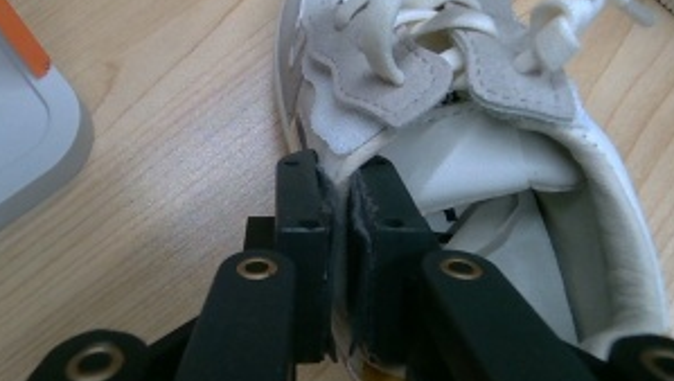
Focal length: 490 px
Tell me the distance from the camera to the point at <359, 145>. No need to be exact. Reply in plain English. I'd estimate 93 millimetres.
Of the point at <672, 127> and the point at <5, 244>, which is a longer way from the camera? Reply in plain English. The point at <672, 127> lies farther out.
Between the point at <5, 244> and the point at <77, 321>, what's the distance? No need to be exact. Reply in plain English. Best guess: 34 millimetres.
